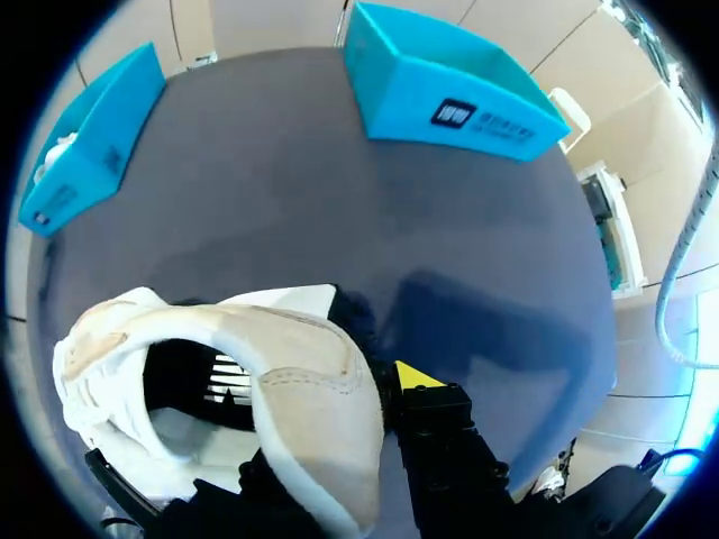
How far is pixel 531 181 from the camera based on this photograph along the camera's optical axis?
1.237 feet

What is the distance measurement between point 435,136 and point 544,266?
0.28 metres

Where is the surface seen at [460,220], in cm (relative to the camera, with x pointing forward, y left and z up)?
(30.0, -11.5, 7.6)

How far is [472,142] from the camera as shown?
0.32m

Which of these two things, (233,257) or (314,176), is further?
(314,176)

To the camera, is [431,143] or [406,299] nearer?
[406,299]

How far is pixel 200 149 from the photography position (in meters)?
0.23

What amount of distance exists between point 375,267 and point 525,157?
1.313 ft

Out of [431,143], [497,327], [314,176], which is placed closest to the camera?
[314,176]

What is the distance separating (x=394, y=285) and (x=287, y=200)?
0.16 m

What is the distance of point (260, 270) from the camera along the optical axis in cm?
22.5

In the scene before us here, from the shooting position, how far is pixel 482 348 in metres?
0.27

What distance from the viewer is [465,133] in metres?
0.29

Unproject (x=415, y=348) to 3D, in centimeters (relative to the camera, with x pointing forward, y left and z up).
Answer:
(25.1, -4.4, -8.0)

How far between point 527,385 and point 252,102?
24.27 inches

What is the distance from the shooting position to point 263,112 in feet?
0.85

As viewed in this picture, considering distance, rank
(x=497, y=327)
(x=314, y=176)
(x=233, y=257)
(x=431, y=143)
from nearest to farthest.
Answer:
(x=233, y=257) < (x=314, y=176) < (x=497, y=327) < (x=431, y=143)

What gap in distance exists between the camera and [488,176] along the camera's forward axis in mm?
337

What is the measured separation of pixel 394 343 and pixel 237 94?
44.9 centimetres

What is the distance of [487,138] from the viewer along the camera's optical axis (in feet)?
1.01

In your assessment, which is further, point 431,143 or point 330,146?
point 431,143

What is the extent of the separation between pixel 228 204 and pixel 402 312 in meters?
0.24

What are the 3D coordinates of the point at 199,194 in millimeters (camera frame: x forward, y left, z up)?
(217, 215, 100)
